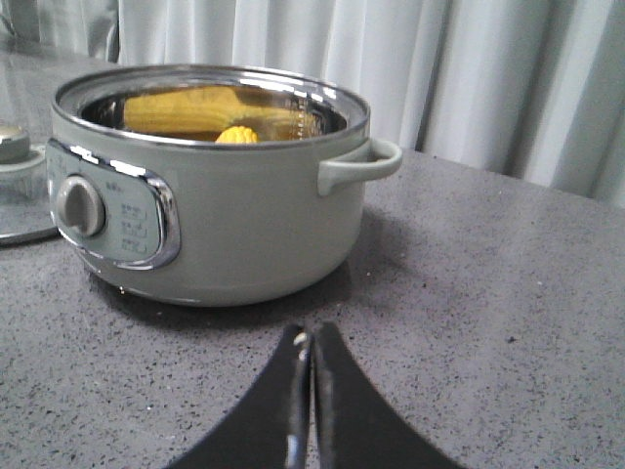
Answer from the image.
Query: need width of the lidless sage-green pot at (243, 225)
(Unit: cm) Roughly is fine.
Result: 22 cm
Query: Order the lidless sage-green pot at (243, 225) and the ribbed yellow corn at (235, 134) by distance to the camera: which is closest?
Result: the lidless sage-green pot
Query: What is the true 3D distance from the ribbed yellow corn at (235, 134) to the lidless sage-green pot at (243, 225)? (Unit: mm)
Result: 180 mm
